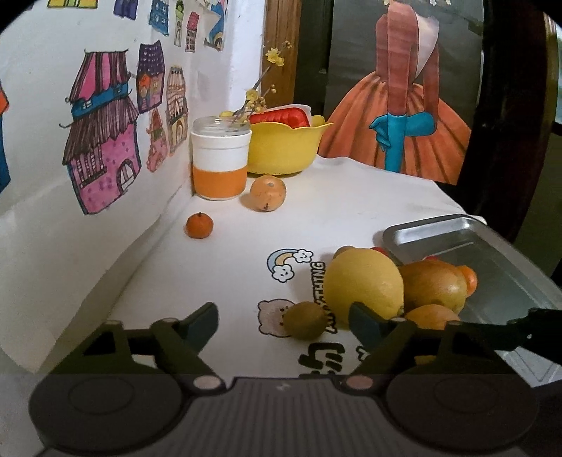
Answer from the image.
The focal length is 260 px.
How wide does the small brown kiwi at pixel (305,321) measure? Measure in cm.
3.0 centimeters
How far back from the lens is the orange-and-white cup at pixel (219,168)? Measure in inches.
12.6 inches
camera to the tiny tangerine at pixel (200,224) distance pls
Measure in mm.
258 millimeters
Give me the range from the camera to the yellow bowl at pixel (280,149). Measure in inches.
15.1 inches
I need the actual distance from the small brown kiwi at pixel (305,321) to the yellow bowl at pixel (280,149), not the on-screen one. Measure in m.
0.294 meters
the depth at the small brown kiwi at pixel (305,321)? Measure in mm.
164 millimeters
